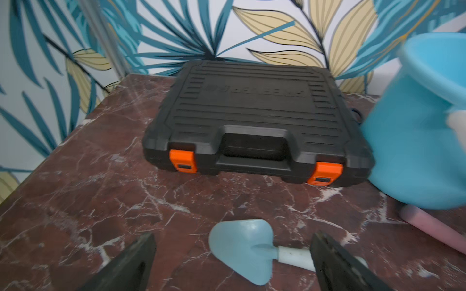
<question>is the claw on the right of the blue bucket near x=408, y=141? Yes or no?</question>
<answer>no</answer>
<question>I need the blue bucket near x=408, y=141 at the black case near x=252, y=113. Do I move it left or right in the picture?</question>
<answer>left</answer>
